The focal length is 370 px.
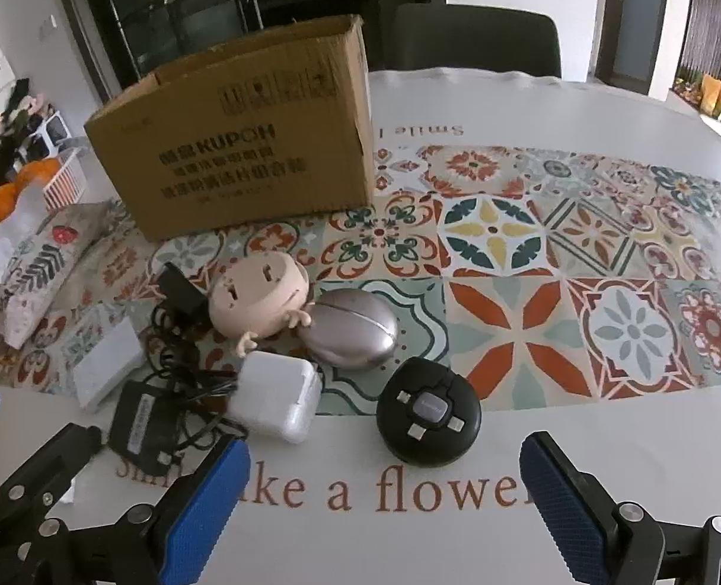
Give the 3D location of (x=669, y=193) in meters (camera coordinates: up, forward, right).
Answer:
(0.127, 0.293, 0.342)

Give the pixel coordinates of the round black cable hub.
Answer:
[429,420]

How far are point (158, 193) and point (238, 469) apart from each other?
276mm

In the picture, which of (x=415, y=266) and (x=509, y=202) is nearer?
(x=415, y=266)

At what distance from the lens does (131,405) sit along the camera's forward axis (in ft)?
0.621

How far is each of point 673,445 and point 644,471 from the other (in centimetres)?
3.0

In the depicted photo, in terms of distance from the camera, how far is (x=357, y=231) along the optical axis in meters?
0.295

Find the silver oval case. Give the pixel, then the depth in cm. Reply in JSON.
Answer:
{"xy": [354, 331], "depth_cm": 20.4}

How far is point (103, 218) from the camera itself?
0.382m

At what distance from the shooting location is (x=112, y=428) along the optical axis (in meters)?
0.185

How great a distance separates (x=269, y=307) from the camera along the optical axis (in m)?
0.214

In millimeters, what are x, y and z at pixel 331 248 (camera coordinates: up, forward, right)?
(35, 287, -23)

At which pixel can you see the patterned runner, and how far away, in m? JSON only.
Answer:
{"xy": [585, 259], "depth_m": 0.247}

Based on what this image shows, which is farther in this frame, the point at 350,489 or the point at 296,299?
the point at 296,299

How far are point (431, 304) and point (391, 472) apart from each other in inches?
4.44

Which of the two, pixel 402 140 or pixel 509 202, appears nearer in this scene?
pixel 509 202

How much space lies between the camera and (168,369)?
0.223m

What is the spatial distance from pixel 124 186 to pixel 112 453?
0.746ft

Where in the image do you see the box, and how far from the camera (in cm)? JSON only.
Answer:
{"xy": [236, 147], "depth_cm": 25.3}

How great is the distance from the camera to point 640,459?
0.151 metres

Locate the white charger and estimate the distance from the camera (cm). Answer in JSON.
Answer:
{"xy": [277, 395], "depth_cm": 18.4}

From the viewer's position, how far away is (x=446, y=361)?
0.213m
